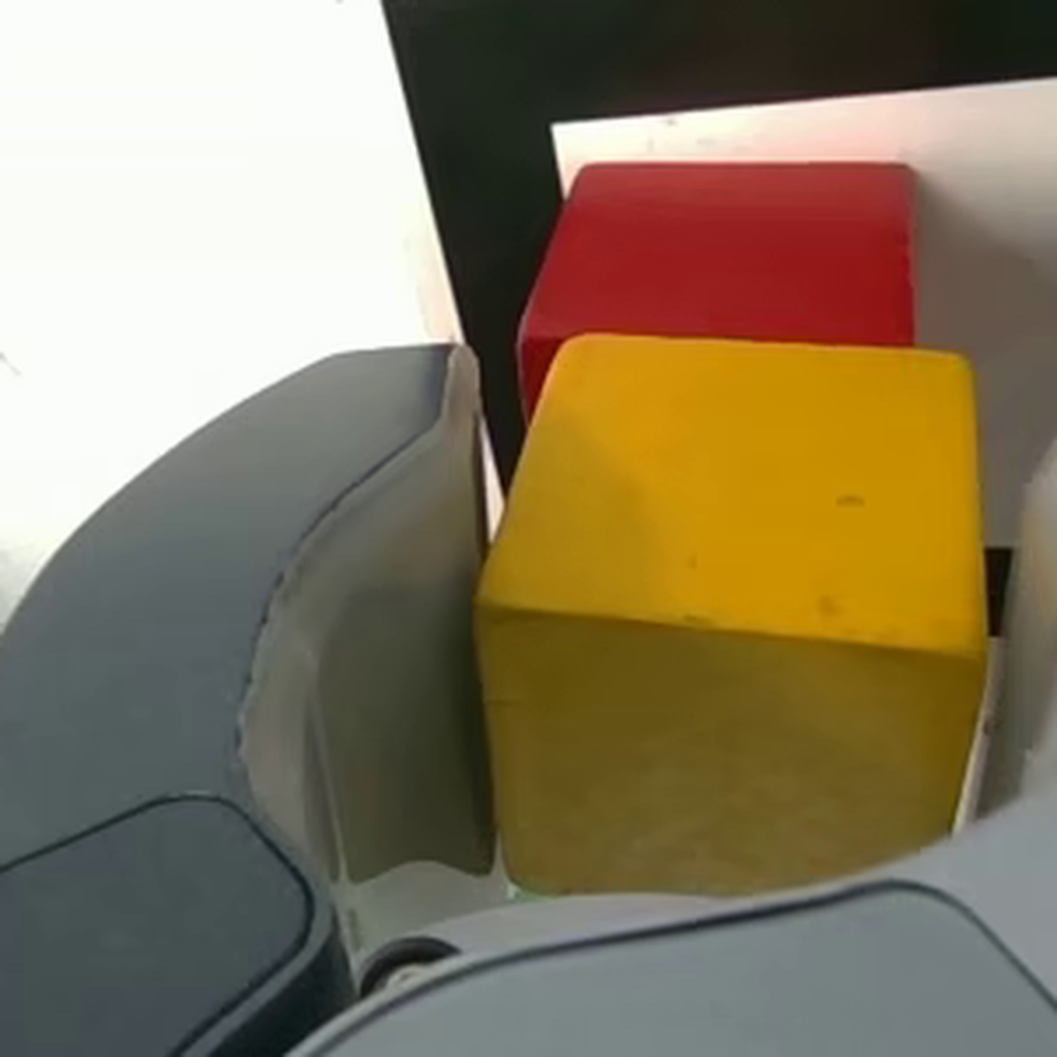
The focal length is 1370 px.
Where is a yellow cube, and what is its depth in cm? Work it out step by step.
Pixel: (733, 586)
Opposite edges: (477, 614), (981, 614)
Apparent size = 981 - 477 = 504 px
Actual size: about 3.8 cm
Depth = focal length * actual size / apparent size = 1370 * 3.8 / 504 = 10.3 cm
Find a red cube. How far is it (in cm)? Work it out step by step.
Pixel: (757, 253)
Opposite edges: (535, 291), (912, 281)
Apparent size = sqrt((912 - 535)^2 + (291 - 281)^2) = 377 px
Actual size: about 4.0 cm
Depth = focal length * actual size / apparent size = 1370 * 4.0 / 377 = 14.5 cm
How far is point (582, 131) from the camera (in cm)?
16.9
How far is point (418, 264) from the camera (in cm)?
18.7
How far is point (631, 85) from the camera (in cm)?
16.4
